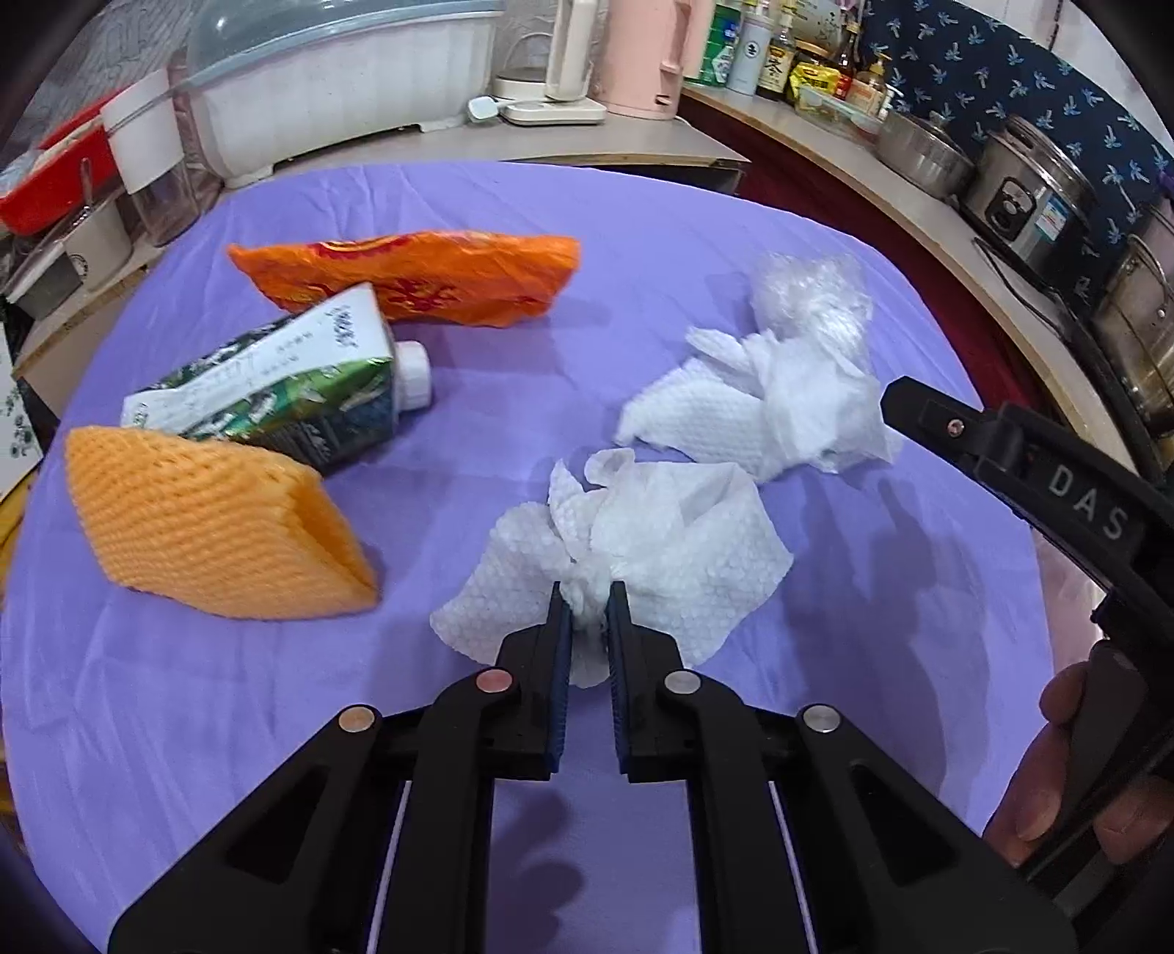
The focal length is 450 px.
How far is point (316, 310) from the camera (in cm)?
13.4
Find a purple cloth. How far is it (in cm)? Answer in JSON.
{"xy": [661, 221], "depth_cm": 27.8}
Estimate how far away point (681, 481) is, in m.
0.15
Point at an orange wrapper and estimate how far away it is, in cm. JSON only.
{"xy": [426, 276], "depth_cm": 14.2}
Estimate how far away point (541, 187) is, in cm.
28.0
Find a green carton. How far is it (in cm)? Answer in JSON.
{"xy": [279, 397], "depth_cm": 11.7}
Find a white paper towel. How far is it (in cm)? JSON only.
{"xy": [683, 544], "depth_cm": 13.7}
